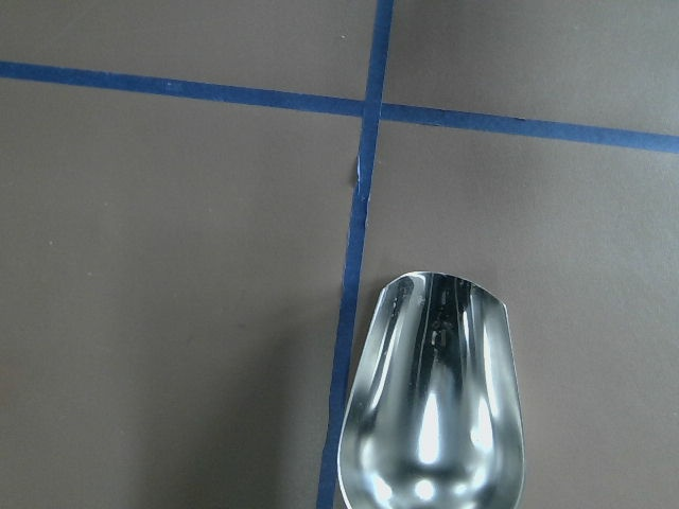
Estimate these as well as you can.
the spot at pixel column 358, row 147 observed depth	29.5cm
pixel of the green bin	green bin not found
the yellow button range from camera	not in view
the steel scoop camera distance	27.1cm
